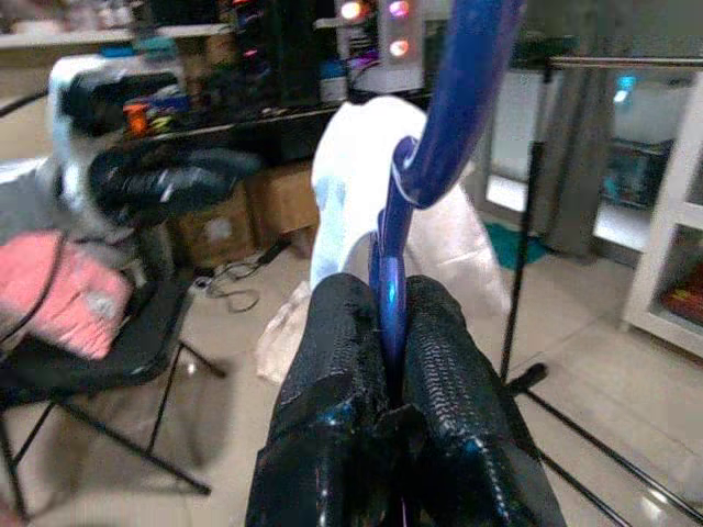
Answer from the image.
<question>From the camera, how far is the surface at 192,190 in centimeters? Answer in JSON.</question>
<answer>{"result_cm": 27.3}</answer>
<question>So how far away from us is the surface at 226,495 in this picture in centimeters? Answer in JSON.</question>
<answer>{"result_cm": 104.0}</answer>
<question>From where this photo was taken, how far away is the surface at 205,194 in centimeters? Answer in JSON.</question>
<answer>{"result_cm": 27.4}</answer>
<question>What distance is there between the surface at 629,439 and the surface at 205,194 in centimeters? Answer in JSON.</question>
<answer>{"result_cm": 119.0}</answer>
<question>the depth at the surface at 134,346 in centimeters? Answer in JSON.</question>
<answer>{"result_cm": 94.8}</answer>
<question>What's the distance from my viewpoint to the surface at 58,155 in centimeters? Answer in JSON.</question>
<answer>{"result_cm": 29.7}</answer>
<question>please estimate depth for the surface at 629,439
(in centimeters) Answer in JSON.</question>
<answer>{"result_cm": 105.6}</answer>
